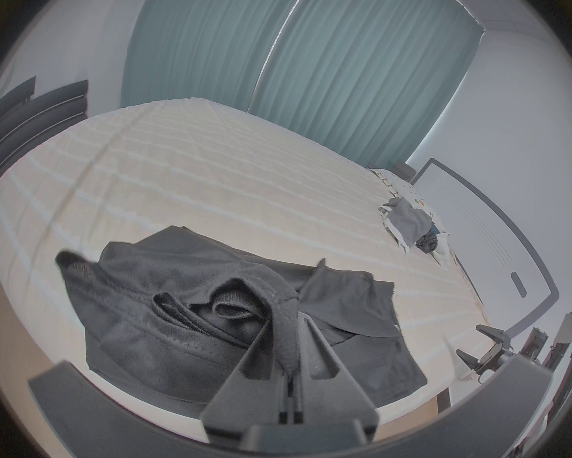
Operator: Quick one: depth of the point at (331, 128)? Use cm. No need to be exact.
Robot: The camera is 139 cm from the point at (331, 128).
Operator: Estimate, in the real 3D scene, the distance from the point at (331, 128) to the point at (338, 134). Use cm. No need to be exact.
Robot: Looks like 9 cm.
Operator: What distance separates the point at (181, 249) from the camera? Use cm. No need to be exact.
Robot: Close to 17 cm.
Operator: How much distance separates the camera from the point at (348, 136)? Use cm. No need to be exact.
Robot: Depth: 142 cm.
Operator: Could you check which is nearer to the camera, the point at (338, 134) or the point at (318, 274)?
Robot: The point at (318, 274) is closer.
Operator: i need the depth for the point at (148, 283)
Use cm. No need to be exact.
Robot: Looks like 13 cm.
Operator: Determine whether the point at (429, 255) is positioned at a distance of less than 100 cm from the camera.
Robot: yep
